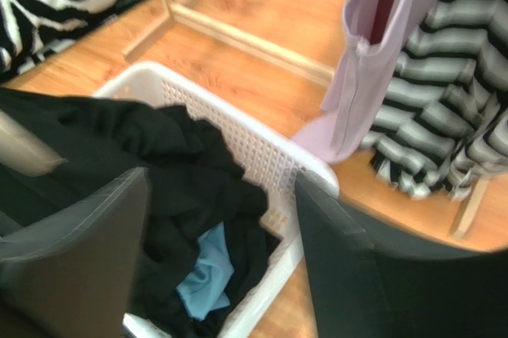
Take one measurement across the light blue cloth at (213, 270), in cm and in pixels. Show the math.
Physical size ≈ 5.0 cm
Endpoints: (185, 277), (233, 266)
Size in pixels = √((233 − 185)² + (277 − 266)²) = 49 px
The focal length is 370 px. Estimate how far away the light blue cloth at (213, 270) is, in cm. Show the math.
Depth = focal length × physical size ÷ size in pixels = 370 × 5.0 ÷ 49 = 37.8 cm
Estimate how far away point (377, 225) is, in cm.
8.6
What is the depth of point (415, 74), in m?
0.468
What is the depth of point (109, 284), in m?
0.104
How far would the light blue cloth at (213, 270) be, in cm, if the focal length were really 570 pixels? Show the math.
Depth = focal length × physical size ÷ size in pixels = 570 × 5.0 ÷ 49 = 58.2 cm
